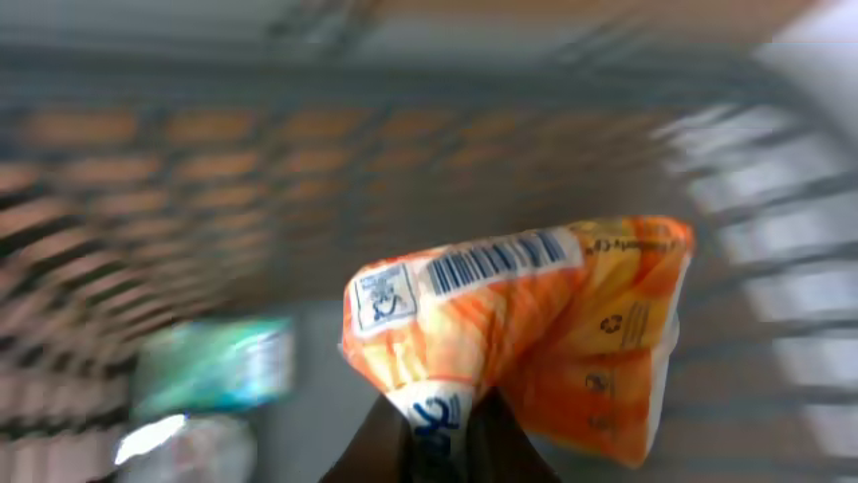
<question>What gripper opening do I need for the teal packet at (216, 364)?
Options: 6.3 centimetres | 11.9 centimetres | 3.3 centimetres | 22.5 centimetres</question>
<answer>6.3 centimetres</answer>
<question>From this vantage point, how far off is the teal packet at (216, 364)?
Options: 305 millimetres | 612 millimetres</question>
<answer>305 millimetres</answer>
